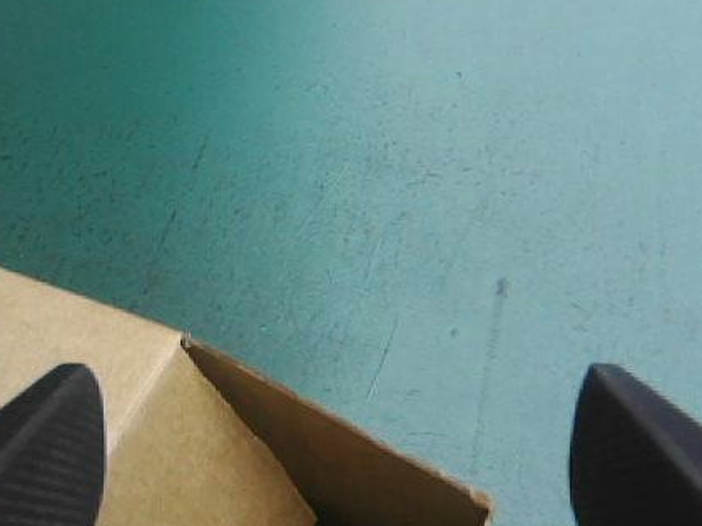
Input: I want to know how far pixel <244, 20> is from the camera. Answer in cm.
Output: Pixel <244, 20> appears at a camera distance of 54.1 centimetres.
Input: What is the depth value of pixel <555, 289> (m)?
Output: Pixel <555, 289> sits 0.455 metres from the camera.
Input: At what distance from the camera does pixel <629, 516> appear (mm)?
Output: From the viewpoint of this photo, pixel <629, 516> is 105 millimetres away.
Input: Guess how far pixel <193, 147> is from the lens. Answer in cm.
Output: The estimated depth of pixel <193, 147> from the camera is 50.0 centimetres.
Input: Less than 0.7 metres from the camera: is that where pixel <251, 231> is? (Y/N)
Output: Y.
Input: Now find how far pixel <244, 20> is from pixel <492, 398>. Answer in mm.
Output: Measured in 3D, the distance from pixel <492, 398> to pixel <244, 20> is 293 millimetres.
